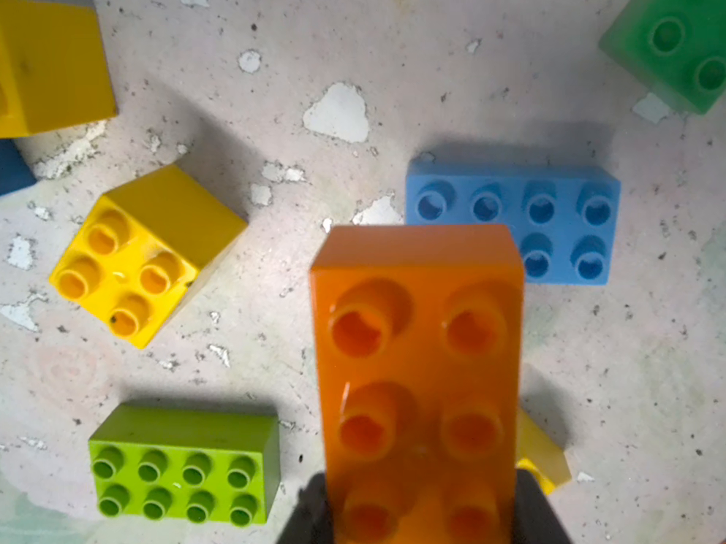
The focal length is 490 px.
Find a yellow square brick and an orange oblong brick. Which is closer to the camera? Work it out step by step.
Yellow square brick: at (5, 70), depth ≈ 12.2 cm
Orange oblong brick: at (416, 348), depth ≈ 7.4 cm
Comparison: 7.4 < 12.2
Closer: orange oblong brick
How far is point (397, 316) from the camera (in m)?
0.073
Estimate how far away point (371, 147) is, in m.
0.163
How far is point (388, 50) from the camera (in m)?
0.154
